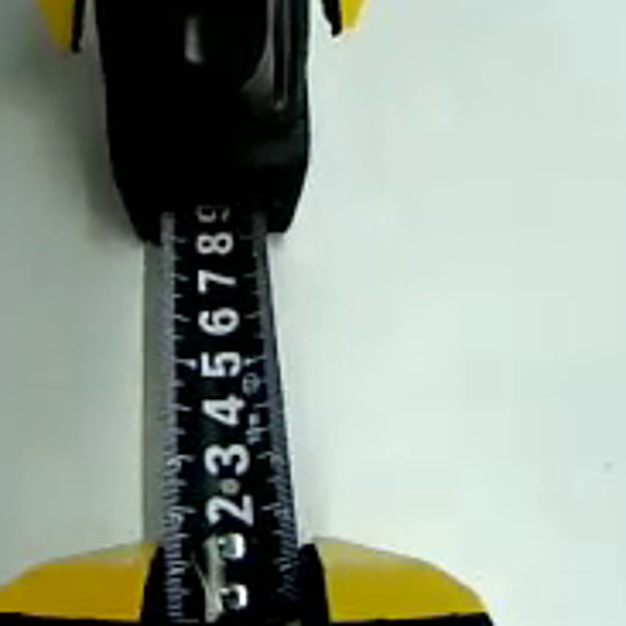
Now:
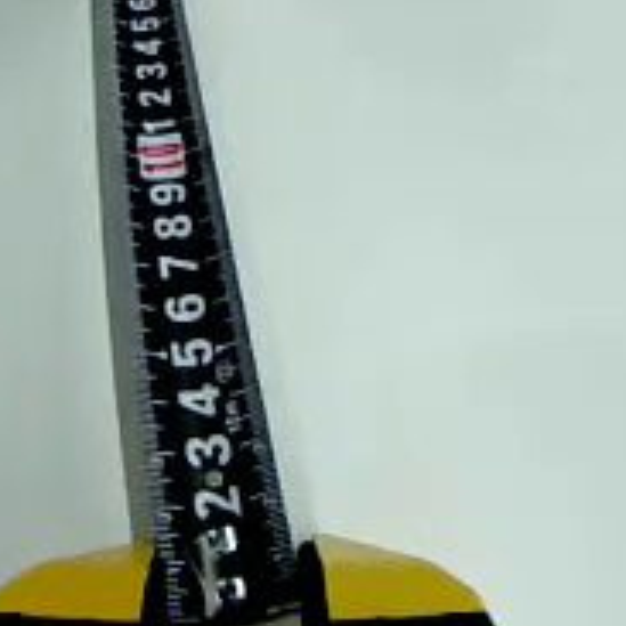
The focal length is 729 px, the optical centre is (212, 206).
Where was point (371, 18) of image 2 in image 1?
[526, 464]
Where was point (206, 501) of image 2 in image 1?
moved
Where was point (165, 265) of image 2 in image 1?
moved
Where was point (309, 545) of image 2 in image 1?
on the gripper
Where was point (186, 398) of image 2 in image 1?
moved
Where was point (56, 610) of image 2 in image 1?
on the gripper
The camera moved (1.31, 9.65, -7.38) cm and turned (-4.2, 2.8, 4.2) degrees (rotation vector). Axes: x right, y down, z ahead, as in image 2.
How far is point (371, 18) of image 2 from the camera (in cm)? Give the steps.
Match in image 1: (526, 464)
Lens distortion: too large to triangulate
Depth by eye ≈ 21.5 cm
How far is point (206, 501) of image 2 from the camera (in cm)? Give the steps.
Match in image 1: it moved, so can't triangulate
Depth by eye ≈ 12.0 cm
